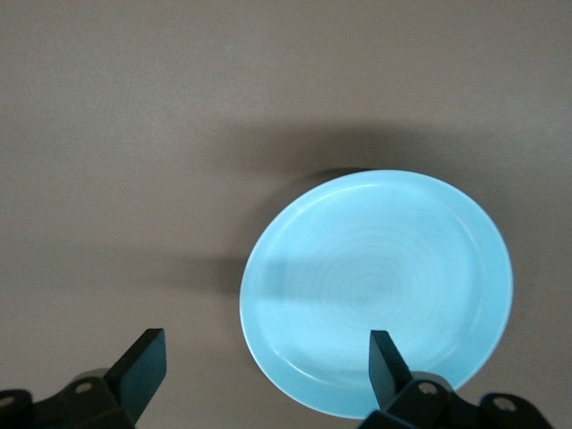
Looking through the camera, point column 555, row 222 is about 245 millimetres away.
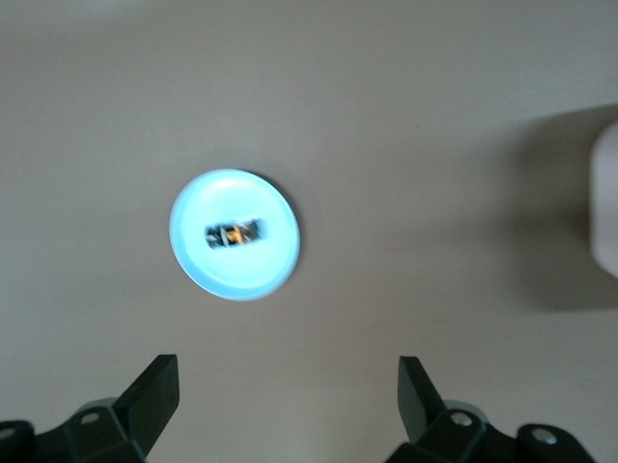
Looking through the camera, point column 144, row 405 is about 120 millimetres away.
